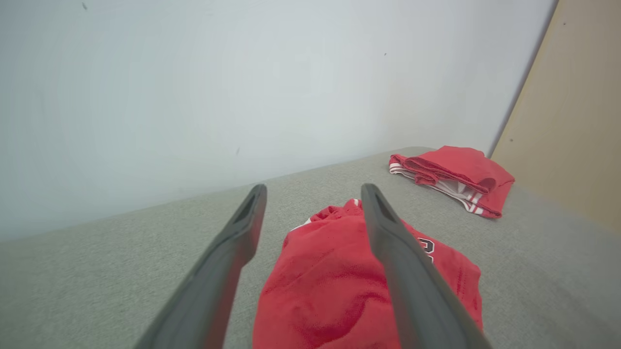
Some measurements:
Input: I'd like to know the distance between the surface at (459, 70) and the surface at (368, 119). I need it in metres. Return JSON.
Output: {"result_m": 0.394}
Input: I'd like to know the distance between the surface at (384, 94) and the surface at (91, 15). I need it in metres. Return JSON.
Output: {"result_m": 0.604}
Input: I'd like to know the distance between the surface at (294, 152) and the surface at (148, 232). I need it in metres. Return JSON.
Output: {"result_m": 0.367}
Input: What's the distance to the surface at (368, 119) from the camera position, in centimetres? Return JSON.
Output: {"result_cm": 64.4}
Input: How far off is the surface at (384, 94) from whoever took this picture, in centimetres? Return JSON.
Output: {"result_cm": 63.3}
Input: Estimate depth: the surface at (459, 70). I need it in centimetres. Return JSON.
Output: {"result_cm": 74.5}
